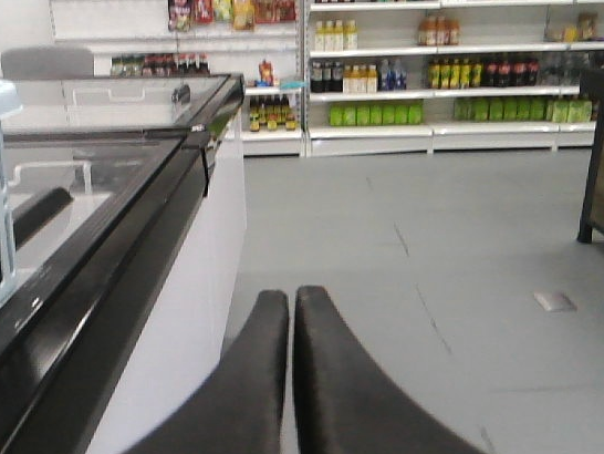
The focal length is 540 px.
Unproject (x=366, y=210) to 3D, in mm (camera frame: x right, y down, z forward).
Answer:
(350, -88, 2956)

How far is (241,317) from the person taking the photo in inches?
78.68

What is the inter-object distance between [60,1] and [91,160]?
368.0 cm

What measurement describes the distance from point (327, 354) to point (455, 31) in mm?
4239

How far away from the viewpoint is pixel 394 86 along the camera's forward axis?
3.977 metres

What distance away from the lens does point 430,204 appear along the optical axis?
3.026m

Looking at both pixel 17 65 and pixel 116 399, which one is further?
pixel 17 65

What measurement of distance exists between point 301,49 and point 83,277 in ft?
12.770

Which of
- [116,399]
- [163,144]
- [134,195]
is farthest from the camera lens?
[163,144]

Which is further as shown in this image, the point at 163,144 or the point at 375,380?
the point at 163,144

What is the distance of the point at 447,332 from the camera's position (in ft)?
6.224

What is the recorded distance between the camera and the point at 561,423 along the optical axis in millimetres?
1502

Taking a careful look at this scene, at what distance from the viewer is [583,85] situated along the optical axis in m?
2.316

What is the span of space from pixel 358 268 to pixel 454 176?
144.7 cm

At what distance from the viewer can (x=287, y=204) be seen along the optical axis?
3076mm

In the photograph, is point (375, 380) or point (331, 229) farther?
point (331, 229)

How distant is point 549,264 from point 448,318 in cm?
66.4

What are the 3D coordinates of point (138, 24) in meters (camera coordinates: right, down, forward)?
(-1.227, -1.519, 3.999)

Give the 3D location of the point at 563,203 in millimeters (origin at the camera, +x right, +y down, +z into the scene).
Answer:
(1417, -132, 3003)

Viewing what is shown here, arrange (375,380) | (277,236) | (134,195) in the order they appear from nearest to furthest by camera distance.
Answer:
(375,380), (134,195), (277,236)

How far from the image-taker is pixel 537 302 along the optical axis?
2065 mm

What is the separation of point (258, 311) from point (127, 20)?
437.5cm

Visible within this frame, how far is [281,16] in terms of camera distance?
13.050 feet
